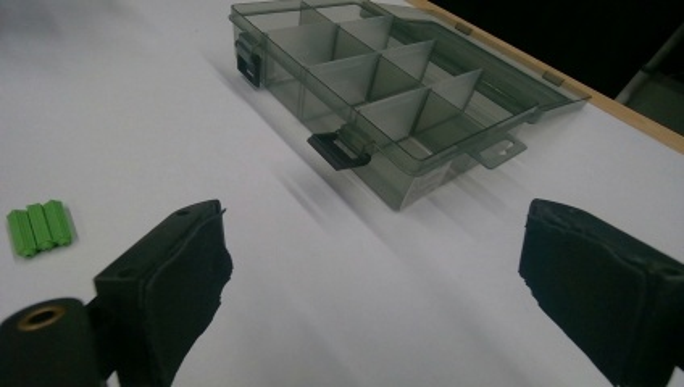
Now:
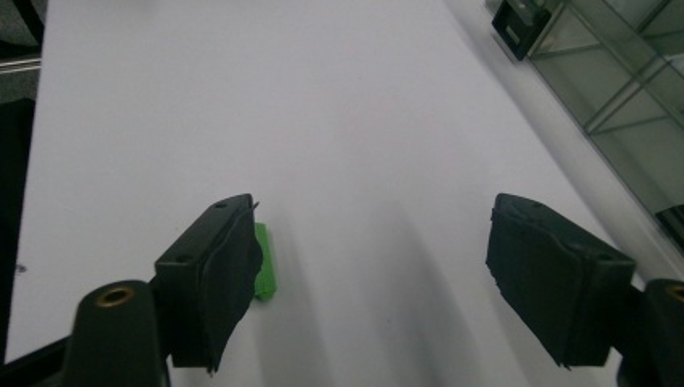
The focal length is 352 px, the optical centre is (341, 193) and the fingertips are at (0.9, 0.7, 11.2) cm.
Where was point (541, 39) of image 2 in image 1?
[263, 72]
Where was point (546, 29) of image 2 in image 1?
[262, 65]
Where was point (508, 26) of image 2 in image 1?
[247, 69]
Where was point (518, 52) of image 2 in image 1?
[254, 82]
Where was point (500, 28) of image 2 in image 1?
[244, 71]
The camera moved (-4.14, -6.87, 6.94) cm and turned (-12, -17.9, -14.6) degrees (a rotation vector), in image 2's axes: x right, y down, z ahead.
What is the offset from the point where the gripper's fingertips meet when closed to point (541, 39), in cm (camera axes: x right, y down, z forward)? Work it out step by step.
Match in image 1: (263, 72)
Lens distortion: small
Corrected for the turn = (263, 72) rotated by (12, 17.9, 14.6) degrees = (418, -20)
Parallax in x = 418 - 541 = -123 px
Pixels from centre = 418 - 341 = 77 px
Depth = (focal length * move right - pixels from centre * move ahead) / parallax = (352 * (-4.14) - 77 * 6.94) / (-123) = (-1457.28 - 534.38) / (-123) = -1991.66 / (-123) = 16.2 cm
Right of the camera = (x - centre x) * depth / focal length = (541 - 341) * 16.2 / 352 = 9.2 cm
Down from the camera = (y - centre y) * depth / focal length = (39 - 193) * 16.2 / 352 = -7.1 cm
Offset = (right, down, depth) - fingertips = (9.2, -7.1, 16.2) - (0.9, 0.7, 11.2) = (8.3, -7.8, 5.0) cm
If I closed now, would that point be between the fingertips? no
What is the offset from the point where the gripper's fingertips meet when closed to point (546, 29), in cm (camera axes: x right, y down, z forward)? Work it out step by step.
Match in image 1: (262, 65)
Lens distortion: small
Corrected for the turn = (262, 65) rotated by (12, 17.9, 14.6) degrees = (419, -29)
Parallax in x = 419 - 546 = -127 px
Pixels from centre = 419 - 341 = 78 px
Depth = (focal length * move right - pixels from centre * move ahead) / parallax = (352 * (-4.14) - 78 * 6.94) / (-127) = (-1457.28 - 541.32) / (-127) = -1998.6 / (-127) = 15.7 cm
Right of the camera = (x - centre x) * depth / focal length = (546 - 341) * 15.7 / 352 = 9.1 cm
Down from the camera = (y - centre y) * depth / focal length = (29 - 193) * 15.7 / 352 = -7.3 cm
Offset = (right, down, depth) - fingertips = (9.1, -7.3, 15.7) - (0.9, 0.7, 11.2) = (8.2, -8.0, 4.5) cm
If I closed now, would that point be between the fingertips? no
